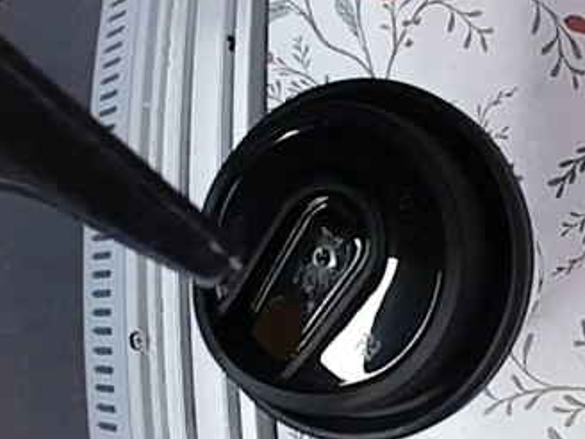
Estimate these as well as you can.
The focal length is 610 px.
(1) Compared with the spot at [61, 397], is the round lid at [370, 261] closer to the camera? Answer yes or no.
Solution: Yes
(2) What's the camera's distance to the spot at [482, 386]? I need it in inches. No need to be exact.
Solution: Roughly 5 inches
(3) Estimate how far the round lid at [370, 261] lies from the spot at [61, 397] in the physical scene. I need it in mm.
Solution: Roughly 308 millimetres
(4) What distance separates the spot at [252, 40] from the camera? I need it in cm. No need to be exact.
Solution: Roughly 31 centimetres
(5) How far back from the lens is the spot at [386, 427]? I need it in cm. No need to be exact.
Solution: Roughly 13 centimetres
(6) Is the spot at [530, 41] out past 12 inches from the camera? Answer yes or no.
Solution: No
